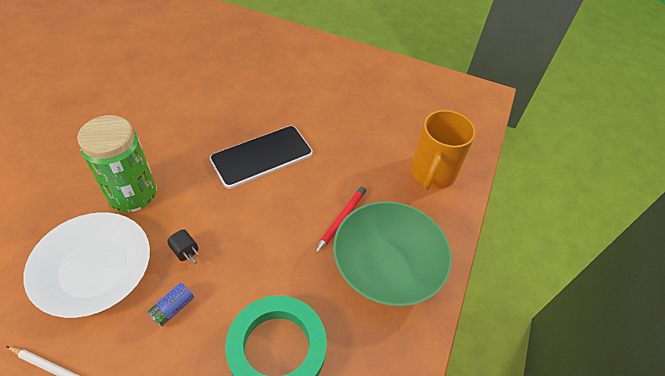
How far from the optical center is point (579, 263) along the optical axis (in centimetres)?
159.5

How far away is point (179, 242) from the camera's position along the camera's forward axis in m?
0.609

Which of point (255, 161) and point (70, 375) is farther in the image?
point (255, 161)

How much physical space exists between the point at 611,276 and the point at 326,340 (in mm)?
788

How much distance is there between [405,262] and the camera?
64.0 centimetres

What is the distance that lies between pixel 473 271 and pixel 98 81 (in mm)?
1224

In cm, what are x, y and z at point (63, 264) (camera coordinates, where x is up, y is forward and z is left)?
(-9.8, 60.6, 34.5)

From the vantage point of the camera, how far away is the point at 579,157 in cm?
189.3

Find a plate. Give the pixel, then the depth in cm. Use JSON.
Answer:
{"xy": [86, 265], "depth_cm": 60.8}

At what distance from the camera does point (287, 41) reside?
0.924 m

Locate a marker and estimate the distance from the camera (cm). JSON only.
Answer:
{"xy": [340, 217], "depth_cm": 66.9}

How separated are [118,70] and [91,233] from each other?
1.144 feet

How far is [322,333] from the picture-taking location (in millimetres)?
554

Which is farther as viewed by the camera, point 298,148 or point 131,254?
point 298,148

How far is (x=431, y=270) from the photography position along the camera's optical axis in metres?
0.622

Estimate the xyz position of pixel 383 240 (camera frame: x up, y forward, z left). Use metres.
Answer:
(-0.074, 0.659, -0.070)

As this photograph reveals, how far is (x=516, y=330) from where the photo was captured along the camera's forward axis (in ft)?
4.712

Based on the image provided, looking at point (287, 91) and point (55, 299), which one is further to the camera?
point (287, 91)

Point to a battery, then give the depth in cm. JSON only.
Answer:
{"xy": [170, 305], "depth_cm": 56.2}

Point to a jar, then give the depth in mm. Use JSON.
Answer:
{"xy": [118, 162], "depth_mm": 580}

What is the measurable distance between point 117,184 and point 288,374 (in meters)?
0.323
